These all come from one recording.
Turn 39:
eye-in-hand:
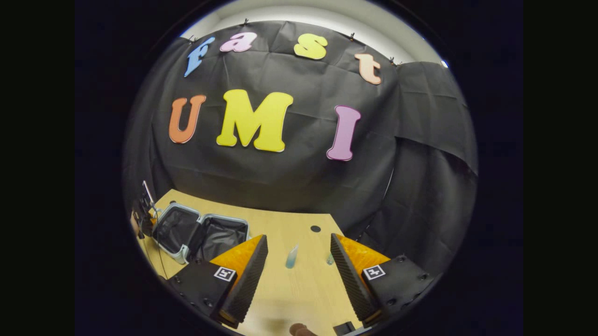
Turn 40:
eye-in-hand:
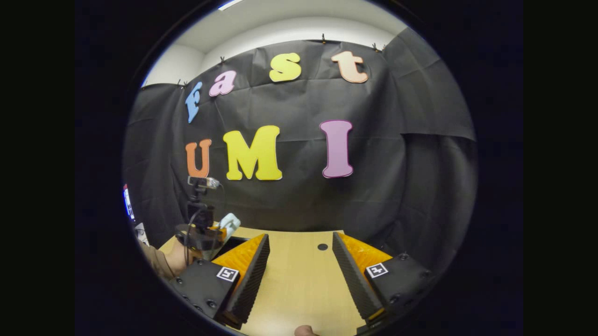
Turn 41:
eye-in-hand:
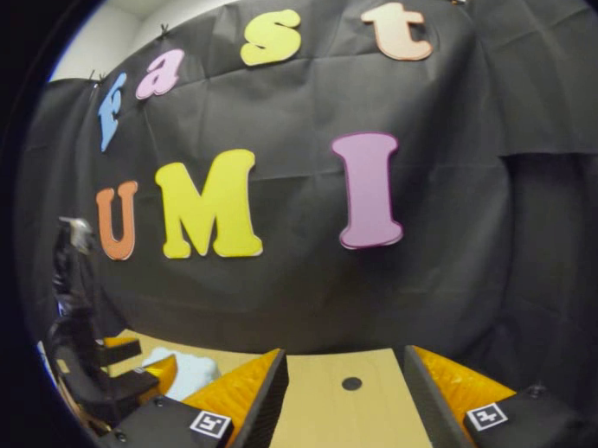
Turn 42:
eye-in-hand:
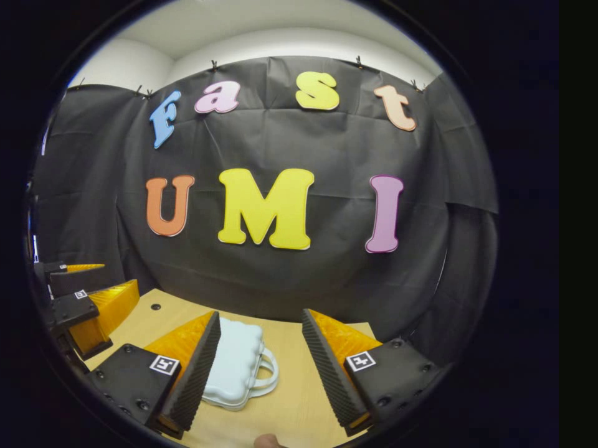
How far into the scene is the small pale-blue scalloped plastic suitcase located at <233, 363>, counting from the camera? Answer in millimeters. 374 mm
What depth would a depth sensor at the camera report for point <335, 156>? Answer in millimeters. 680 mm
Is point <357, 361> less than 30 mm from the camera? nope
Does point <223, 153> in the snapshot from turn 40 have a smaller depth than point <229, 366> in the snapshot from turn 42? nope
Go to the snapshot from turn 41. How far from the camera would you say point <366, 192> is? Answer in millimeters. 639 mm
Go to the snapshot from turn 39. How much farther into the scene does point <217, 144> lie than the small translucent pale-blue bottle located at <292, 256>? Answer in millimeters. 244 mm
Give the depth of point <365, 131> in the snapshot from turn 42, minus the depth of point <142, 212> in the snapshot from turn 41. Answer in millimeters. -114 mm
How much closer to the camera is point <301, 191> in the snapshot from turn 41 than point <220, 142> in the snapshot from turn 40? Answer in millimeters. 106 mm
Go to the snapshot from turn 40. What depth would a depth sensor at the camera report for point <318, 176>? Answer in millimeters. 728 mm
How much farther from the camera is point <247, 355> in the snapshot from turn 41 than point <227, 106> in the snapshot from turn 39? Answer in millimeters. 182 mm
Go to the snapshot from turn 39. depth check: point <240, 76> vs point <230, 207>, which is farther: point <230, 207>
